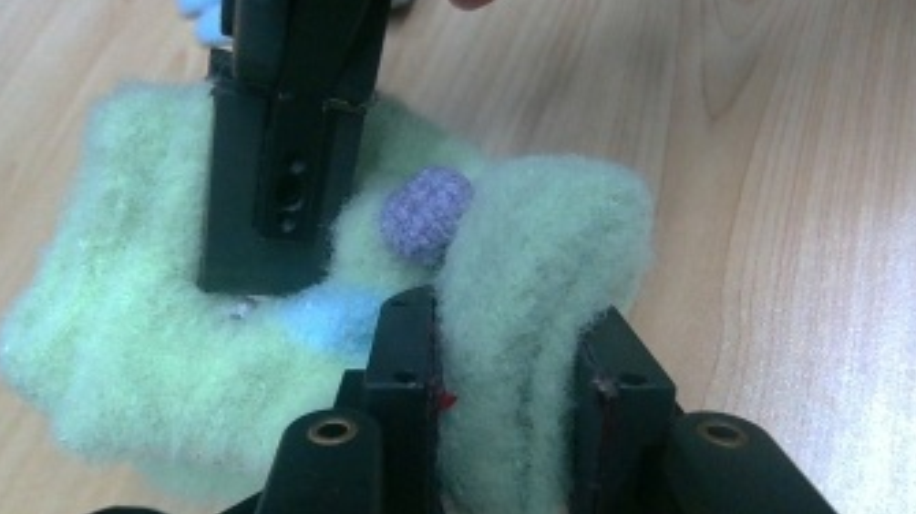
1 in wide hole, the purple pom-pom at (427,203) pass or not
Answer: Yep.
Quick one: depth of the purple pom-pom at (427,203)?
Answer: Roughly 4 in.
